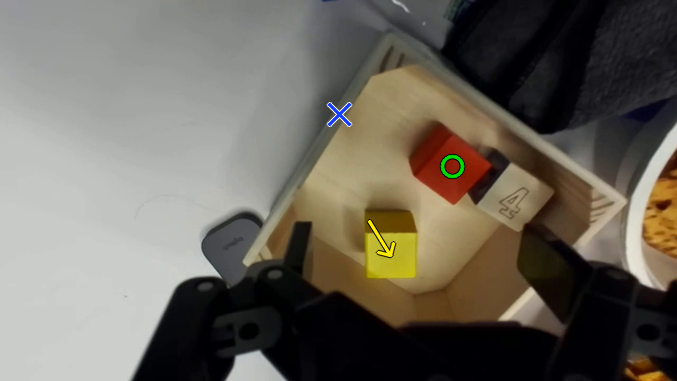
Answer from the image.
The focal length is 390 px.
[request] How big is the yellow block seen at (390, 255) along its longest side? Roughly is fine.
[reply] Approx. 4 centimeters
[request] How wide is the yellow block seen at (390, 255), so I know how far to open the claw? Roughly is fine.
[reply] Approx. 3 centimeters
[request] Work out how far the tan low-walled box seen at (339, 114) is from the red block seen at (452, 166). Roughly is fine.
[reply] Approx. 7 centimeters
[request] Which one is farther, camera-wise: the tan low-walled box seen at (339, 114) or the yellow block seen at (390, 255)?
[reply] The yellow block
